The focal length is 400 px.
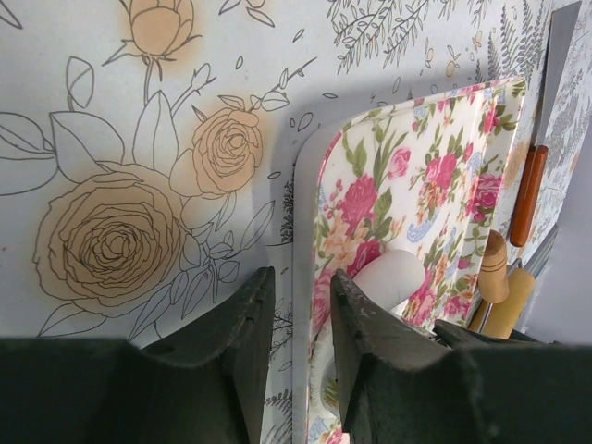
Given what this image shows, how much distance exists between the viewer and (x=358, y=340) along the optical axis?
3.16 inches

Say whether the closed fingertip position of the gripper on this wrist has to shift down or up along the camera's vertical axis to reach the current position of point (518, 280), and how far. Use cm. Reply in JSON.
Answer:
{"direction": "down", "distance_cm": 4.6}

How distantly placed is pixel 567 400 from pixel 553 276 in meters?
0.921

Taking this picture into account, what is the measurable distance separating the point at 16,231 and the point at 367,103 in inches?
5.08

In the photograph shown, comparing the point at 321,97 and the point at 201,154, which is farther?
the point at 321,97

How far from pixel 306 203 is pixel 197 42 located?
2.52 inches

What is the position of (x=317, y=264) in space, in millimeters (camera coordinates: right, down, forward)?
(9, 18, 170)

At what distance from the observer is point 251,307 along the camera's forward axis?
3.98 inches

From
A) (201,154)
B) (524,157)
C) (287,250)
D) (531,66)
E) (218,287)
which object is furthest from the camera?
(524,157)

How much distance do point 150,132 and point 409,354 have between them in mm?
79

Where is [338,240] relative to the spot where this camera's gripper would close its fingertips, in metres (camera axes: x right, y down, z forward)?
(0.017, -0.012, 0.027)

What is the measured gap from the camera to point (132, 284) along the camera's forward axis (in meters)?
0.111

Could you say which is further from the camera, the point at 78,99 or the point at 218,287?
the point at 218,287

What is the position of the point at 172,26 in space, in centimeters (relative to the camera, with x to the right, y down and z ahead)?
(-3.0, -4.7, 9.6)

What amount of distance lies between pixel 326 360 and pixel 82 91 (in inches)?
6.61

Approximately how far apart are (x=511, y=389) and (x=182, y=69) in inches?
3.89

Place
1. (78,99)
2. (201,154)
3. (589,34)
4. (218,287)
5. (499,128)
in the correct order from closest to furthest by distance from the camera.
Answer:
1. (78,99)
2. (201,154)
3. (218,287)
4. (499,128)
5. (589,34)

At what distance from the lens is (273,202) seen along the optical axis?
0.142 metres

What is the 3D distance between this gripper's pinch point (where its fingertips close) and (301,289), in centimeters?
1.5

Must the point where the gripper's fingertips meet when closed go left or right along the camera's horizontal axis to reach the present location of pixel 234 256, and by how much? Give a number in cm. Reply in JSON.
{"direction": "left", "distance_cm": 2.2}

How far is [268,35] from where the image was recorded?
0.117m

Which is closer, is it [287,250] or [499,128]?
[287,250]

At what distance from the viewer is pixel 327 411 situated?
228 millimetres

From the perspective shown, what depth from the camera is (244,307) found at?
100 mm

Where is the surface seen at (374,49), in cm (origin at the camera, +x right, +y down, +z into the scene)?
(3.1, -6.8, 15.5)

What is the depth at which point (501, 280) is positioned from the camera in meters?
0.377

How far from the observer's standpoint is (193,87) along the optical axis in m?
0.105
